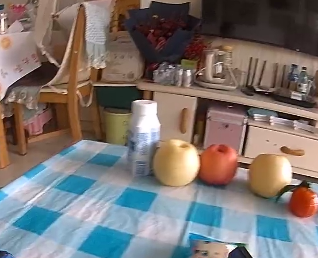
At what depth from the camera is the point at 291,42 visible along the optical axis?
4.929 ft

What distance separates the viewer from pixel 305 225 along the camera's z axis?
38.2cm

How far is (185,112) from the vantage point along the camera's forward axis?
4.998 ft

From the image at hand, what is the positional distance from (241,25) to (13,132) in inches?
65.03

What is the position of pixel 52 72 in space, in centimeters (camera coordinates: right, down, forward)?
(-61.9, -35.7, 150.9)

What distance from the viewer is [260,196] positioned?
0.459 metres

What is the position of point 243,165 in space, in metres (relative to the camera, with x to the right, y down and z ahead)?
(0.488, 0.197, 1.499)

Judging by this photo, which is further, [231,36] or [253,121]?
[231,36]

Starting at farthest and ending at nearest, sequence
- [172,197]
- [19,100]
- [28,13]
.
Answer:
[19,100] > [28,13] > [172,197]

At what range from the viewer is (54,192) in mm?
418

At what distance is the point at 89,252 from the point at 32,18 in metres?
1.430

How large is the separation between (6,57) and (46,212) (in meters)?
1.224

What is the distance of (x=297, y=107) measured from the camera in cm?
138.5

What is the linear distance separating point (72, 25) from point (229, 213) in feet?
4.660

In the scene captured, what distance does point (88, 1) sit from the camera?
5.744 ft

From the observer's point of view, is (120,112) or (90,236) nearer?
(90,236)

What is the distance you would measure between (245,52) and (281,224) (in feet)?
4.750

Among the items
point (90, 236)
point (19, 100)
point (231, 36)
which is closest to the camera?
point (90, 236)

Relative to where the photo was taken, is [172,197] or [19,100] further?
[19,100]

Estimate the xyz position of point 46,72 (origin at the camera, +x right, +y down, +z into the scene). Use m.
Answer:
(-0.663, -0.360, 1.511)

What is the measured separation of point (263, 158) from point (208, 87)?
3.581ft

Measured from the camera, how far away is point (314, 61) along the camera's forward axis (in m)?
1.529

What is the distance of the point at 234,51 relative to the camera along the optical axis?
1638 mm
